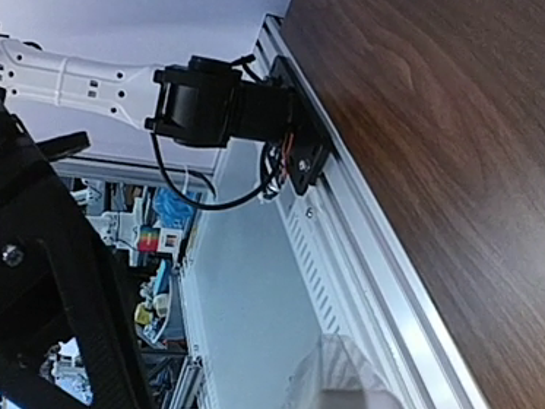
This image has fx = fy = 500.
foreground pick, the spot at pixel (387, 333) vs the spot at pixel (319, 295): spot at pixel (387, 333)
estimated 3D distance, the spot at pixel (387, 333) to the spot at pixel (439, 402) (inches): 2.8
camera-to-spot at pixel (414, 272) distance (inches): 12.9
